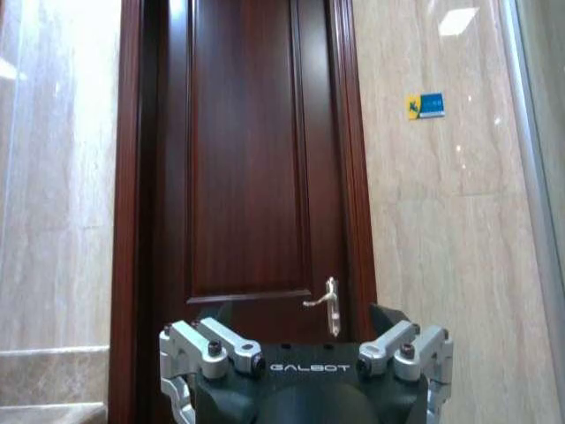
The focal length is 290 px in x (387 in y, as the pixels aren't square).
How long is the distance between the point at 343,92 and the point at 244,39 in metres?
0.43

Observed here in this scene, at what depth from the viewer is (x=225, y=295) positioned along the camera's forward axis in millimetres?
961

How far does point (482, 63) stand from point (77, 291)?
1414mm

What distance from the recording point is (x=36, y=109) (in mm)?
1000

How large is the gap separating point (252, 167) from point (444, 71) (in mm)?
683

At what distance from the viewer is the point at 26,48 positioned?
1.04 m

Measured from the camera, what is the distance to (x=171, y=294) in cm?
96.2

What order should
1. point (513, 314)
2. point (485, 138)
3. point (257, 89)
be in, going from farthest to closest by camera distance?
point (257, 89)
point (485, 138)
point (513, 314)

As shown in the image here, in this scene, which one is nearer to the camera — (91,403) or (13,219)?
(91,403)

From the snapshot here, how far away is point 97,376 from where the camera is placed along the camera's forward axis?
0.83 meters

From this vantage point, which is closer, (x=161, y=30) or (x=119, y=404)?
(x=119, y=404)

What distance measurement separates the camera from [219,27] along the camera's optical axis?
3.634ft

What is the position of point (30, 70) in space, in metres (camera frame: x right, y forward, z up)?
(-0.910, 1.024, 0.380)

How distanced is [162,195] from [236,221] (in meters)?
0.27

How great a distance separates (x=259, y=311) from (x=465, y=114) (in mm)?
820

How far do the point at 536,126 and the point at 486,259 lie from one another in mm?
338

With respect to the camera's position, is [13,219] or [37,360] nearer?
[37,360]

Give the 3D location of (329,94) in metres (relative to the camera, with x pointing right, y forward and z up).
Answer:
(0.161, 1.036, 0.321)

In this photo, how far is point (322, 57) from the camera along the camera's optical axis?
3.474ft

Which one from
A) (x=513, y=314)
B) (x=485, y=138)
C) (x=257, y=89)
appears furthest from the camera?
(x=257, y=89)

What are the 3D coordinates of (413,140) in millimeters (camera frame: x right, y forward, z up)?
(410, 912, 173)

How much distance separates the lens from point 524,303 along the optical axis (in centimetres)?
81.9

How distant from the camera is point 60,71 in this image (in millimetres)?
1018
